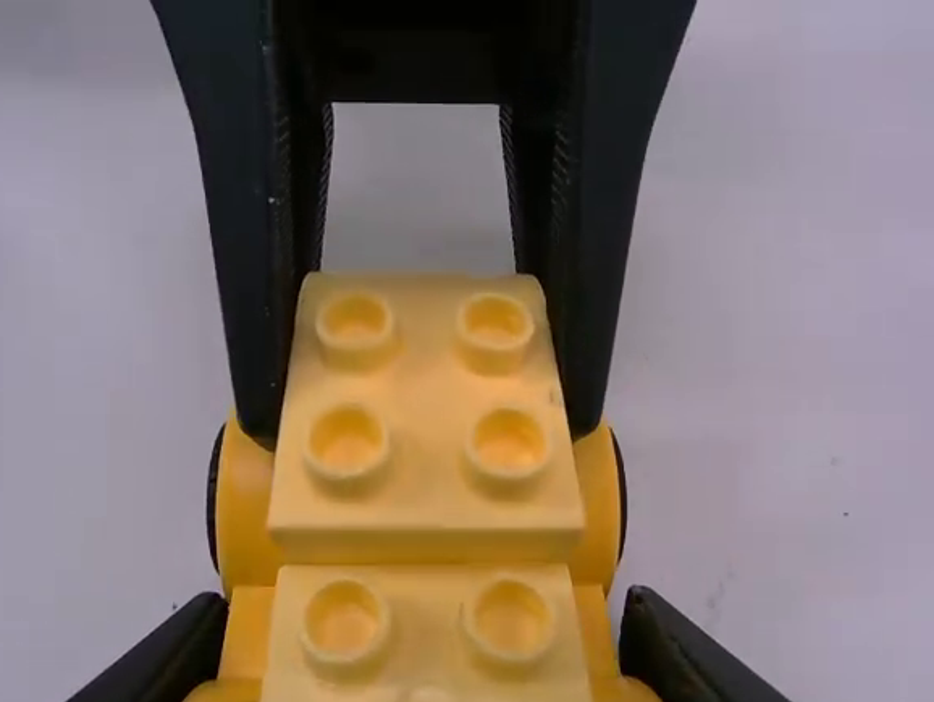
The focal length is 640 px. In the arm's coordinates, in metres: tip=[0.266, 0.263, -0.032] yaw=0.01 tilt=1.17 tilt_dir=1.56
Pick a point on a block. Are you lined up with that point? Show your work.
Block: pixel (408, 670)
Spot straight below the gripper: (423, 628)
Error right in the image ≈ -0.002 m
Error up in the image ≈ -0.016 m
Image right, in the arm's axes = (cos(yaw), sin(yaw)) = (cos(0.01), sin(0.01)) = (1.000, 0.010)
Image up, in the arm's axes = (-sin(yaw), cos(yaw)) = (-0.010, 1.000)
Move = error right × image right + error up × image up = -0.002 × (1.000, 0.010) + (-0.016) × (-0.010, 1.000) = (-0.002, -0.016) m
Goal = tip + move = (0.266, 0.263) + (-0.002, -0.016) = (0.264, 0.247) m
Distance to move = √((-0.002)² + (-0.016)²) = 0.016 m
Lined up (within 0.02 m)? 0.016 < 0.02, so yes
